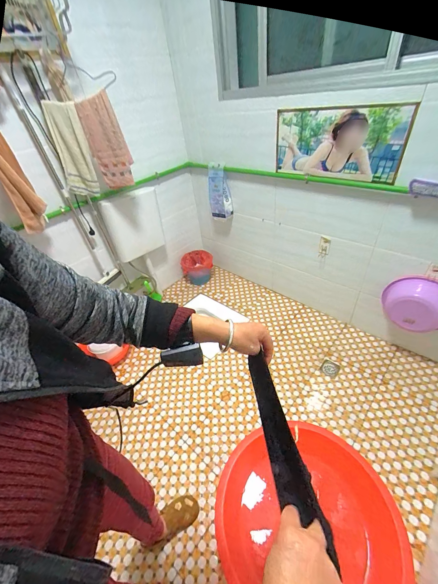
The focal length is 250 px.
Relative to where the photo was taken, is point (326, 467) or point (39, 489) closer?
point (39, 489)

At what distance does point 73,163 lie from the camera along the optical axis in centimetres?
124.8

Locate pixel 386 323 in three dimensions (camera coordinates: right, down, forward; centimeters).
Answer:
(99.2, 18.5, 147.2)

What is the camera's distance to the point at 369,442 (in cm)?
111.8

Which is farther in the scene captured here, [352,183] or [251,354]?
[352,183]

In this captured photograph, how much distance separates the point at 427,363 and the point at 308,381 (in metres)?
0.64

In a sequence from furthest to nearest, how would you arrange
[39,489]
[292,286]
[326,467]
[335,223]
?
1. [292,286]
2. [335,223]
3. [326,467]
4. [39,489]

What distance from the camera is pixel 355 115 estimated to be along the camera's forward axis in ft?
3.37

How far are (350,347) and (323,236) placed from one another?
689 mm

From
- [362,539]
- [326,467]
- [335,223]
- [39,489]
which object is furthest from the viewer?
[335,223]

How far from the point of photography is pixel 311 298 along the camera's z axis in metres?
1.76

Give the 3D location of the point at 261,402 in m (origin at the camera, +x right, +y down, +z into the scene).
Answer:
(0.075, 0.194, 0.440)

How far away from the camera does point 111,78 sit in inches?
42.23

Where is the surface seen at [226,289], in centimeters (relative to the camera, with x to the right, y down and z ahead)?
(5.9, -2.1, 201.4)

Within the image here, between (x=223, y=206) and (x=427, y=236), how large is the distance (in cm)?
114.2

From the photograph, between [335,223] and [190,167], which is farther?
[190,167]

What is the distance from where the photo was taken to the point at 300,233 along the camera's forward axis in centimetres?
154.7

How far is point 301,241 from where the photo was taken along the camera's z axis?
1.59 metres

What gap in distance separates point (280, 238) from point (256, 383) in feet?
4.54

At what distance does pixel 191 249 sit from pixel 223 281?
0.39 meters

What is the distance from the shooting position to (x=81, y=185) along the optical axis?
1.31 metres

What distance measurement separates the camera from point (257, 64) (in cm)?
127.0

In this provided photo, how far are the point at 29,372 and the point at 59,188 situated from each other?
140.5 cm
